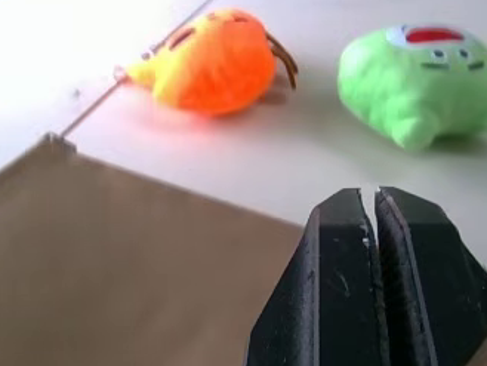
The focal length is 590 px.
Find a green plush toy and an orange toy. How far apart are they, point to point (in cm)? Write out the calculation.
Green plush toy: pixel (422, 85), depth ~ 30.3 cm
Orange toy: pixel (215, 67), depth ~ 31.7 cm
Difference in the image plane ~ 11.1 cm
Depth difference = 31.7 - 30.3 = 1.4 cm
Total distance = sqrt(difference in the image plane**2 + depth difference**2) = sqrt(11.1**2 + 1.4**2) = 11.2 cm
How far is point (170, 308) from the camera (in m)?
0.21
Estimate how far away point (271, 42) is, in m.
0.37
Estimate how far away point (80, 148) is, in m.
0.31
